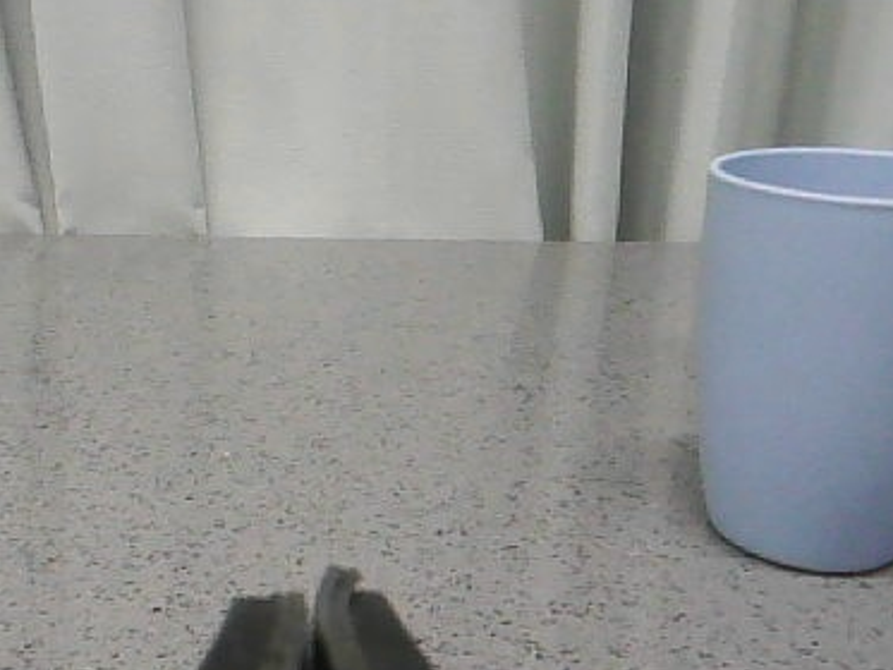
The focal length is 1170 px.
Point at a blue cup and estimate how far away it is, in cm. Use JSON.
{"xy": [855, 278], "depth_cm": 28.0}
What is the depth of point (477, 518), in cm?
35.4
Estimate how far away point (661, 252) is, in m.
0.66
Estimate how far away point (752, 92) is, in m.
0.68
